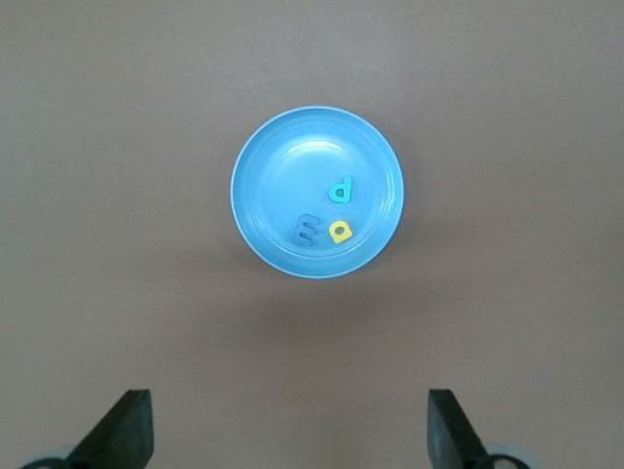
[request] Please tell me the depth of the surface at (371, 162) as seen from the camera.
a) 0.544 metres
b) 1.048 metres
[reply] a)
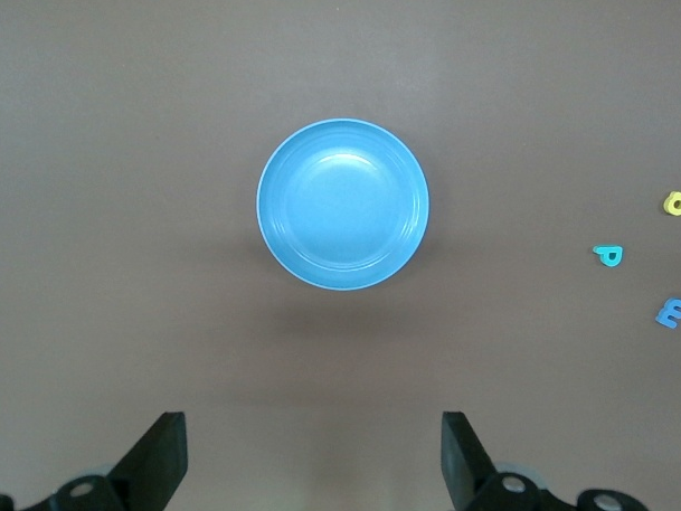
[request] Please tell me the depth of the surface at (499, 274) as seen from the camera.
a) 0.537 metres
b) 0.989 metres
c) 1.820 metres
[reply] a)
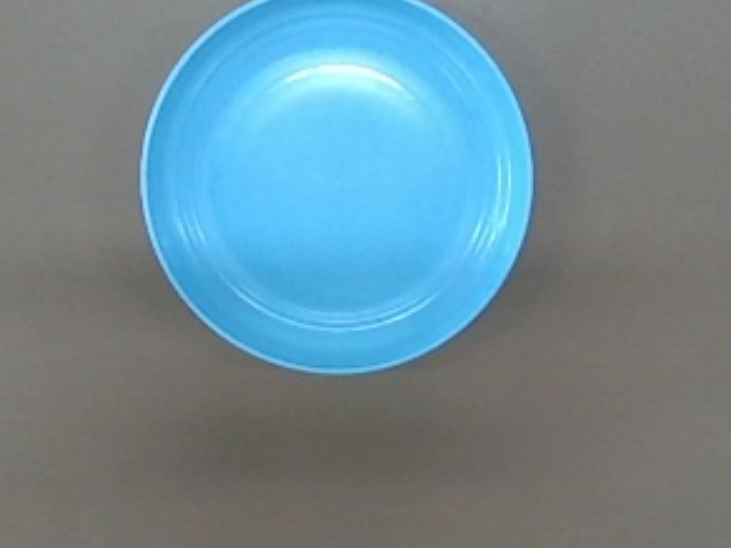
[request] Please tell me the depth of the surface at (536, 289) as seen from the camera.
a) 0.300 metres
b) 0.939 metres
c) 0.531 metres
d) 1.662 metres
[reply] c)
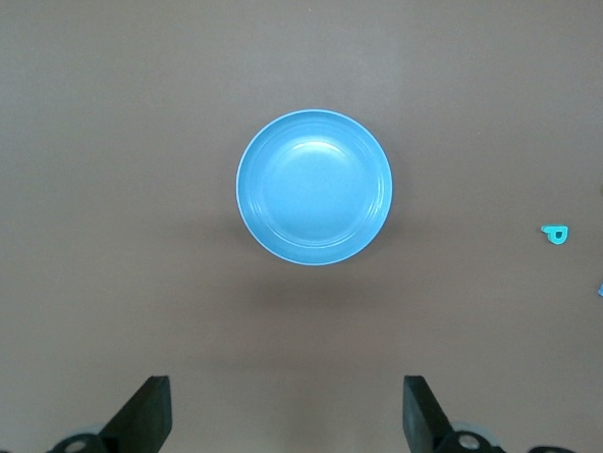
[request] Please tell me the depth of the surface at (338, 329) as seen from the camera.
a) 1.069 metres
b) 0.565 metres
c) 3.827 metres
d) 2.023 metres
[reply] b)
